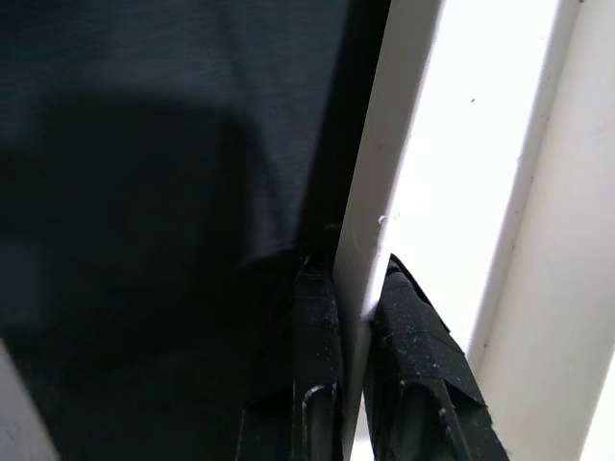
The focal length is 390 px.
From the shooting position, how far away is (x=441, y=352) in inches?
2.49

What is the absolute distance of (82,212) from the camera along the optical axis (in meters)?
0.083

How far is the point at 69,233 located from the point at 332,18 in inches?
2.96

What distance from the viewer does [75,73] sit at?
0.252ft

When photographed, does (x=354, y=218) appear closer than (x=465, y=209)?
Yes

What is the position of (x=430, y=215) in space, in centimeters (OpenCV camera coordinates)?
(3.6, -0.3, 11.3)

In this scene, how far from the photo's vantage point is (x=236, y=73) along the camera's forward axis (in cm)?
8.5

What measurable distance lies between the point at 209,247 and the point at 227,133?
27 mm

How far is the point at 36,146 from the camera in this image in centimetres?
7.8

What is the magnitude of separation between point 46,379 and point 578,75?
0.544ft

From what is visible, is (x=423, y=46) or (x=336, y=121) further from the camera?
(x=336, y=121)

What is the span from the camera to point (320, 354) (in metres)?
0.062

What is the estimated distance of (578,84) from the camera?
0.117 meters

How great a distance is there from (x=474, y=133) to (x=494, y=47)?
0.93 inches

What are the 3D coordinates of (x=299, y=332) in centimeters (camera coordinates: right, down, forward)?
(-0.1, 1.8, 6.5)

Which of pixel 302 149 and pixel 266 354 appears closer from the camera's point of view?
pixel 266 354

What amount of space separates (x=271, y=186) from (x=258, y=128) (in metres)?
0.014

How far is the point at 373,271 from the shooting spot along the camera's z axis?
69mm

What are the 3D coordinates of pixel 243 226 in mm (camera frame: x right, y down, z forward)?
(-15, 0, 93)

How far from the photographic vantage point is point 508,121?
116 millimetres
